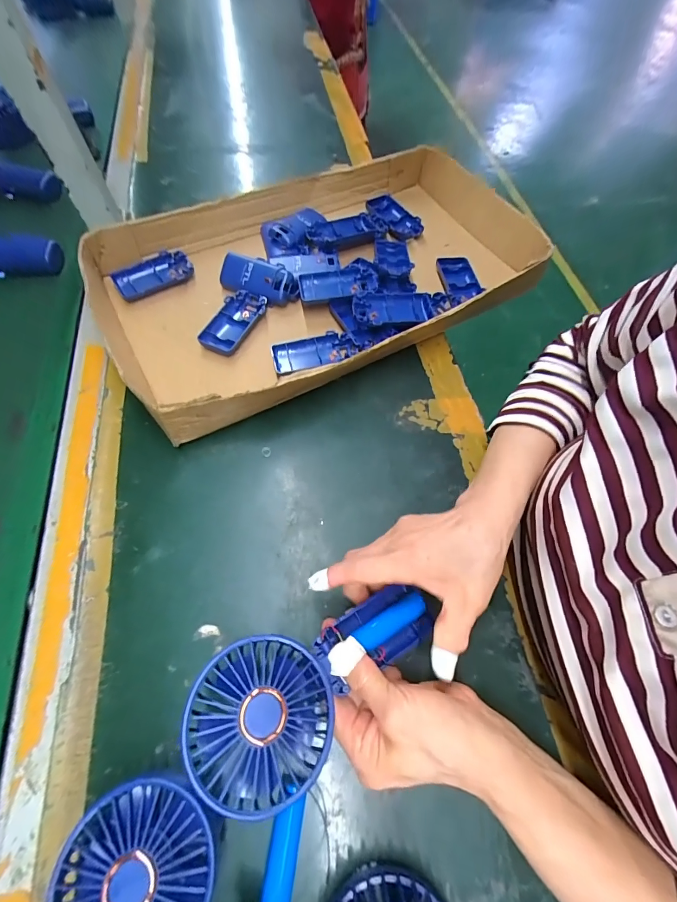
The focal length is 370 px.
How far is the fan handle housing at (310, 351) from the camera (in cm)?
41.7
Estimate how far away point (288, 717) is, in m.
0.229
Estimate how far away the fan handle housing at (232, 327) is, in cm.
43.4
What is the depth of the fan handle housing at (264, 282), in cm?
45.5
